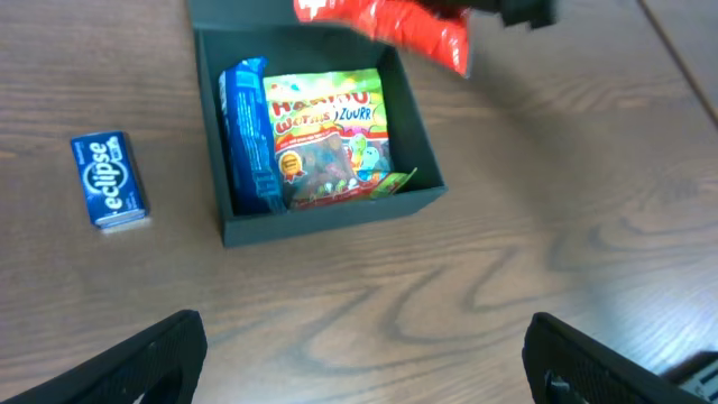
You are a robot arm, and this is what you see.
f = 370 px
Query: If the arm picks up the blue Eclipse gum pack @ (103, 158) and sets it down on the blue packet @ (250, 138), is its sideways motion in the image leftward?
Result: No
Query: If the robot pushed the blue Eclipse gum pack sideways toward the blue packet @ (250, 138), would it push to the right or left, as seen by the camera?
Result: Right
